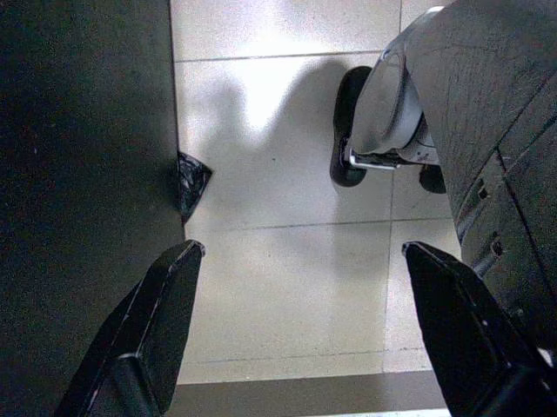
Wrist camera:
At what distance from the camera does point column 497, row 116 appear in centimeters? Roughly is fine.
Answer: 12
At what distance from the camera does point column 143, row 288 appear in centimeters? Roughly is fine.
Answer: 8
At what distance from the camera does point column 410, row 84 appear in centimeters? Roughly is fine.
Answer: 22
